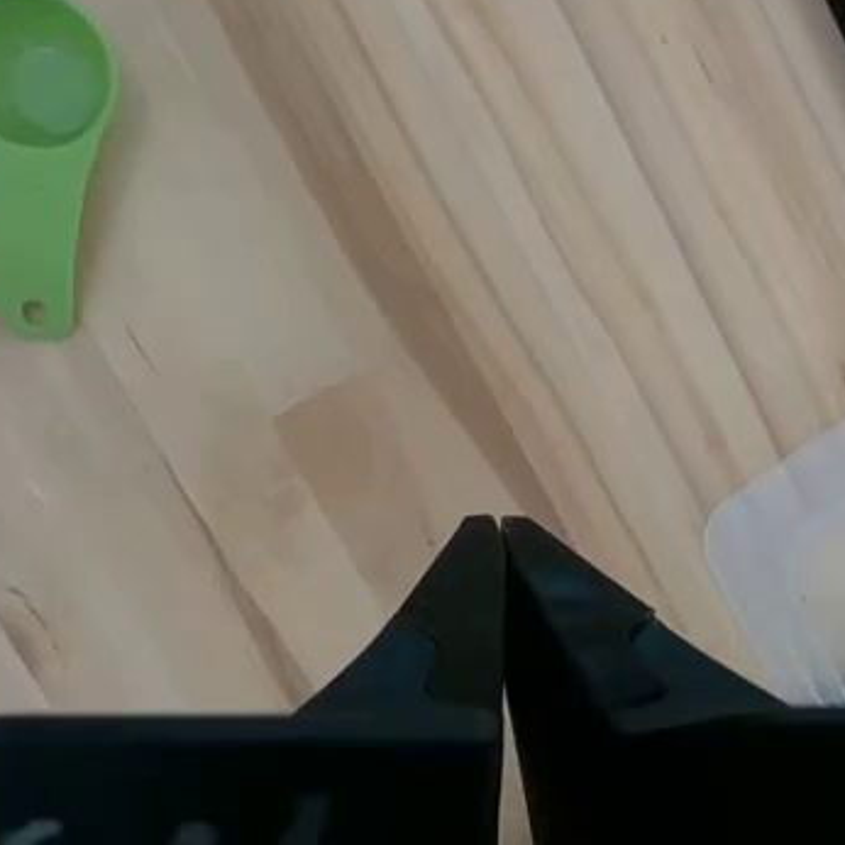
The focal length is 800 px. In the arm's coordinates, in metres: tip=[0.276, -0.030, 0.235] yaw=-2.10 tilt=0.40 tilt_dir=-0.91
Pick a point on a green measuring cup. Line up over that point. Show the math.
Green measuring cup: pixel (25, 64)
Where the gripper would land: (364, 459)
Offset right in the image: about -0.135 m
Offset up in the image: about 0.155 m
Image right, in the arm's axes = (cos(yaw), sin(yaw)) = (cos(-2.10), sin(-2.10)) = (-0.505, -0.863)
Image up, in the arm's axes = (-sin(yaw), cos(yaw)) = (0.863, -0.505)
Move = offset right * image right + offset up * image up = -0.135 * (-0.505, -0.863) + 0.155 * (0.863, -0.505) = (0.202, 0.038) m
Target = tip + move = (0.276, -0.030) + (0.202, 0.038) = (0.478, 0.008) m
Length of the move = sqrt(0.202^2 + 0.038^2) = 0.206 m
Already lined up (within 0.02 m)? 0.206 >= 0.02, so no
